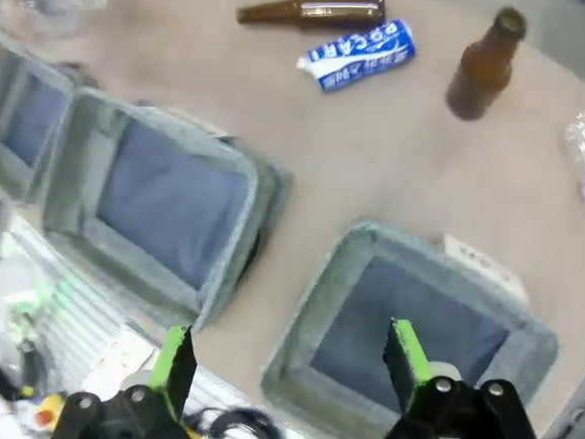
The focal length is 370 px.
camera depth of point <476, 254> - 38 centimeters.
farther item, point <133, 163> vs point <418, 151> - Point <133, 163>.
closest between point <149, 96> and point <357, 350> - Point <357, 350>.
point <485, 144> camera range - 39 centimeters.
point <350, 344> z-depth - 41 centimeters.
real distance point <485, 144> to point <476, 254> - 13 centimeters.
